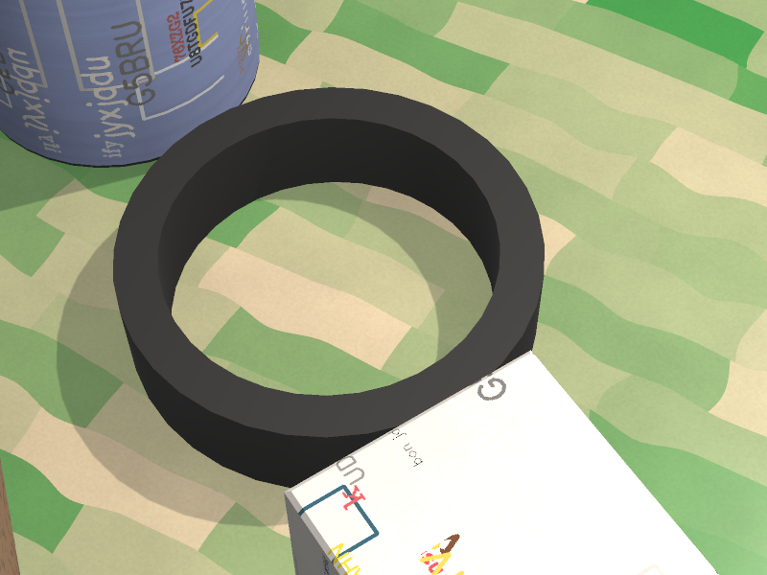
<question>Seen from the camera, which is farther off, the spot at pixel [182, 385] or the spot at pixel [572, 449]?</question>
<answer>the spot at pixel [182, 385]</answer>
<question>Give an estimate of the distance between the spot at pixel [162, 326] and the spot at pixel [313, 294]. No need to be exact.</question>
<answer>46mm</answer>
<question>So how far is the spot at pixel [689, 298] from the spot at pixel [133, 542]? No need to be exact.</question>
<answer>140mm</answer>
